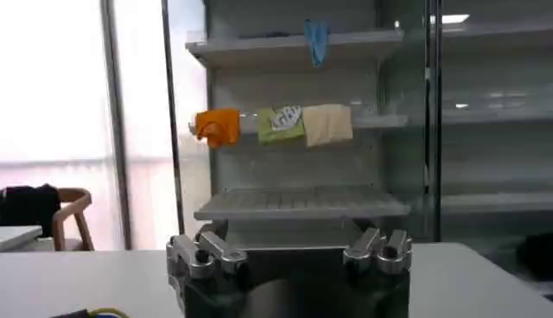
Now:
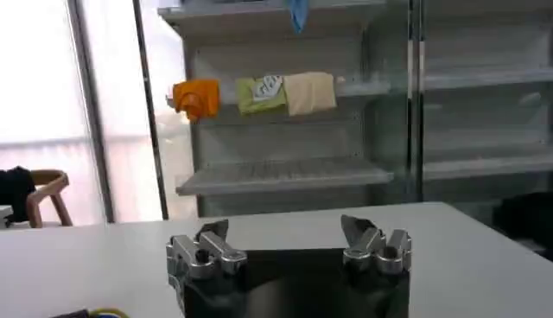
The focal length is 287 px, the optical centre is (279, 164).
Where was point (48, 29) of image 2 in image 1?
[85, 59]
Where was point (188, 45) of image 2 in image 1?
[211, 75]
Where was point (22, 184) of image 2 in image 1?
[49, 202]
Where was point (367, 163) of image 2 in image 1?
[384, 194]
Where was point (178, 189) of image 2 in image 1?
[196, 214]
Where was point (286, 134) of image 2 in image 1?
[302, 162]
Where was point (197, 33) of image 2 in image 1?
[221, 64]
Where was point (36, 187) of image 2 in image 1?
[62, 205]
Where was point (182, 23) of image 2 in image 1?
[207, 56]
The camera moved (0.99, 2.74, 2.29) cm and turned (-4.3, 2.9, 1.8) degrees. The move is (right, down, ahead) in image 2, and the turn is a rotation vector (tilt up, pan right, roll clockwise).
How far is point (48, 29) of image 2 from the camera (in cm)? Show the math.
Same point in image 1: (85, 59)
Lens distortion: small
Without the rotation = (85, 59) rotated by (4.3, -2.9, -1.8) degrees = (53, 36)
Shift in y = 36 - 29 = 7 px, too small to triangulate
Depth by eye ≈ 169.8 cm
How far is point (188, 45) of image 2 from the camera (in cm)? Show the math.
Same point in image 1: (211, 75)
Lens distortion: small
Without the rotation = (211, 75) rotated by (4.3, -2.9, -1.8) degrees = (190, 52)
Shift in y = 52 - 45 = 7 px, too small to triangulate
Depth by eye ≈ 146.1 cm
